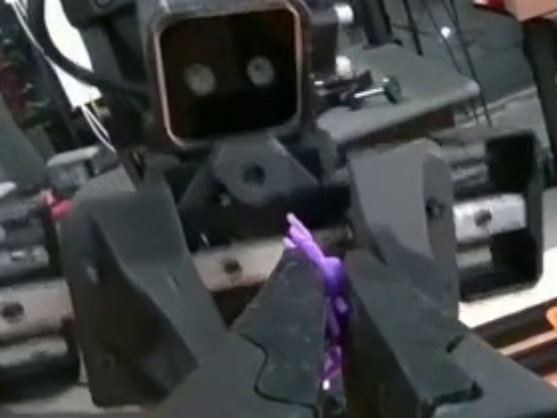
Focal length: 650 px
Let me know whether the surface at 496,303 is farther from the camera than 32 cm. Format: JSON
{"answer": true}

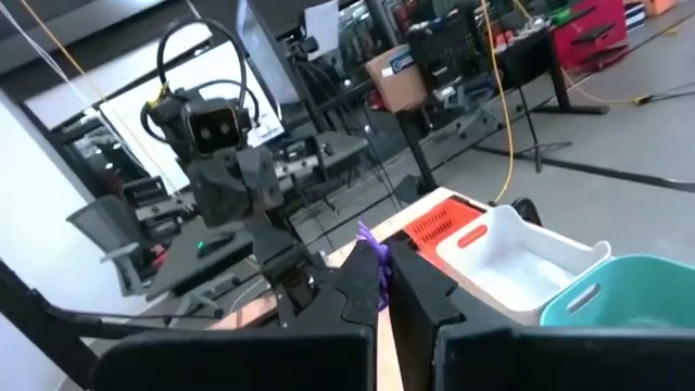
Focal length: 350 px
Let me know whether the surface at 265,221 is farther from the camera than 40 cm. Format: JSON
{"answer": true}

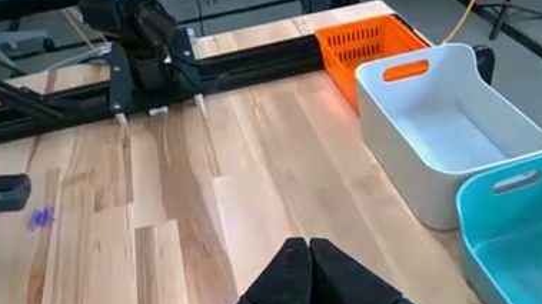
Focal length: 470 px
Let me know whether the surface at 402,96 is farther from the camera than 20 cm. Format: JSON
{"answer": true}

